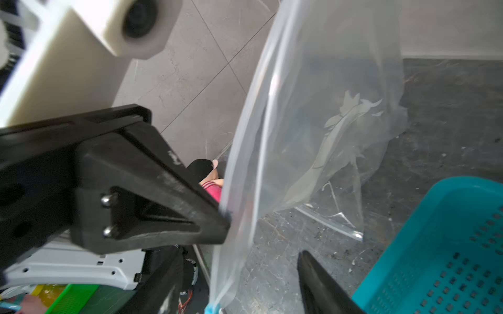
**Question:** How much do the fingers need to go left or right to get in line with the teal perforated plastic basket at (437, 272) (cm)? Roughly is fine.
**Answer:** Right by 27 cm.

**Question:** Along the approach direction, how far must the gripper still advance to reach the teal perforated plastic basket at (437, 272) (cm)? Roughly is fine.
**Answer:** 9 cm.

